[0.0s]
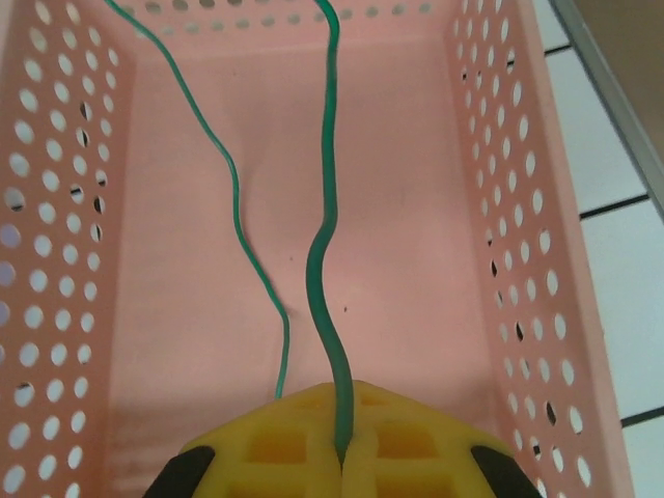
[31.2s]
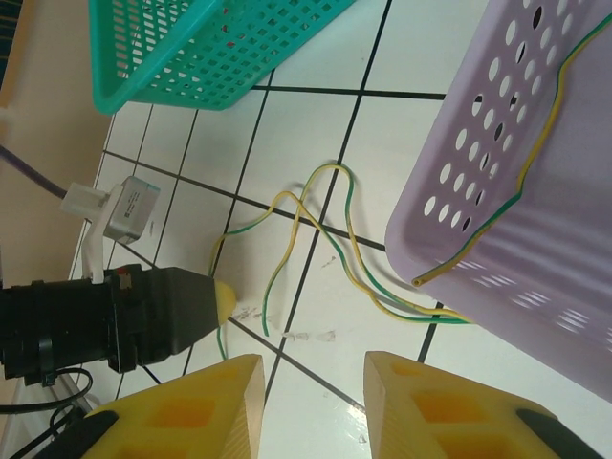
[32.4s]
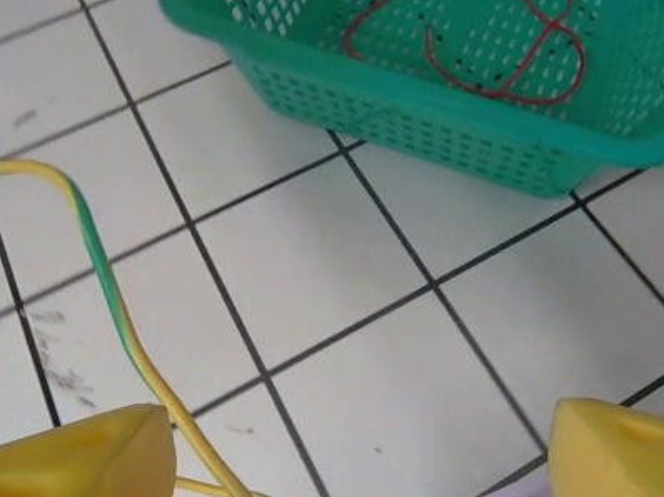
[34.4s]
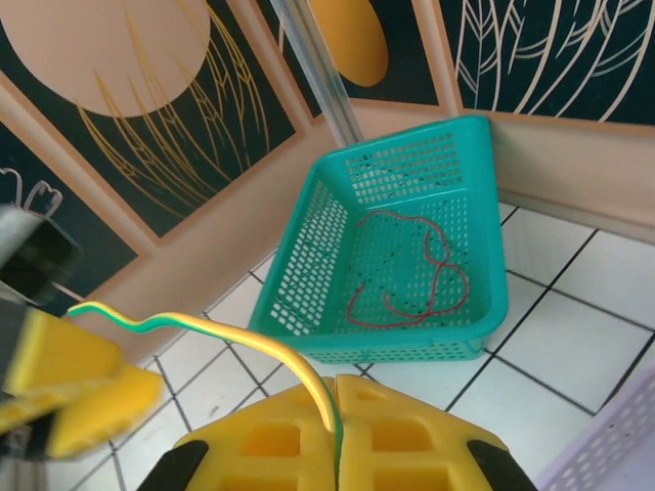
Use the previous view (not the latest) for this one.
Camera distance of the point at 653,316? 34.1 cm
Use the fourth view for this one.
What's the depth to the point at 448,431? 6.5 cm
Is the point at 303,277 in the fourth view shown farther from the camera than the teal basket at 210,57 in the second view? yep
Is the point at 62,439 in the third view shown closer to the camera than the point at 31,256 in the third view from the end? yep
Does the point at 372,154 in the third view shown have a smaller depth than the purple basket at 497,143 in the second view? nope
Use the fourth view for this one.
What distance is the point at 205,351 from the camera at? 59.8 cm
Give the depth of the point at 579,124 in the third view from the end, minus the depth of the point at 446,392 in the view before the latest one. -14.8 cm
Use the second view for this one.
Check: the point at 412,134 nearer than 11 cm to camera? nope
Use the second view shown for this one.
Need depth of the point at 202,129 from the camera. 38.4 cm
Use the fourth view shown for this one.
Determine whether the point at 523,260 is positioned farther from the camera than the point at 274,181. nope
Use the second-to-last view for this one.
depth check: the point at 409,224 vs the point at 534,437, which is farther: the point at 409,224
